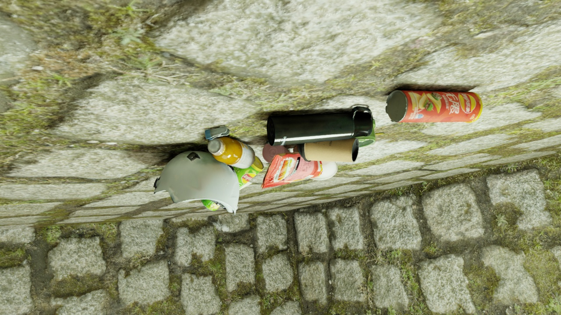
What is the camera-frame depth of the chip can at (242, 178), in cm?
124.0
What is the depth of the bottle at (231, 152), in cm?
104.6
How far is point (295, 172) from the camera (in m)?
1.105
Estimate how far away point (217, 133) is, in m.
0.923
